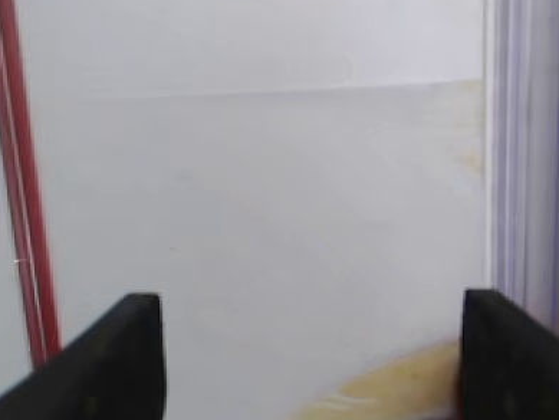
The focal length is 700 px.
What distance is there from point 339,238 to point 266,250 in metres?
0.026

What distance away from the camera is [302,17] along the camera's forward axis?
22.7 centimetres

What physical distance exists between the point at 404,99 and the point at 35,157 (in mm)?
126

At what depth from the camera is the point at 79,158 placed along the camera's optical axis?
0.242 metres

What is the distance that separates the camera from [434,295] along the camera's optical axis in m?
0.254

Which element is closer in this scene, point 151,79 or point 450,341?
point 151,79

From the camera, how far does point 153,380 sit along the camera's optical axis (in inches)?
4.48

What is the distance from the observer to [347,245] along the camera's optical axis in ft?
0.817

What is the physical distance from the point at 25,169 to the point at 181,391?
98 millimetres

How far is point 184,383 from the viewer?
265mm

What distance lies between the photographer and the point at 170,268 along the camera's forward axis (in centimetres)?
25.2

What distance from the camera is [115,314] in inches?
4.30

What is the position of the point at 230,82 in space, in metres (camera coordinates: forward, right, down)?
(0.234, -0.016, -0.042)

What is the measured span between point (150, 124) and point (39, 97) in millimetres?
37

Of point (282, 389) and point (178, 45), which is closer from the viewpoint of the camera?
point (178, 45)

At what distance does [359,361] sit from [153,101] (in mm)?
120

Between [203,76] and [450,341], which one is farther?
[450,341]

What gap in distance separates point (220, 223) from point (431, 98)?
0.085 meters

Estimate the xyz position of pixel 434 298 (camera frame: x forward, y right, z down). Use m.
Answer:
(0.254, 0.056, 0.032)

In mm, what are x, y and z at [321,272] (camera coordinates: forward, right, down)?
(252, 15, 22)

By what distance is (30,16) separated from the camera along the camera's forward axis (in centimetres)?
22.9
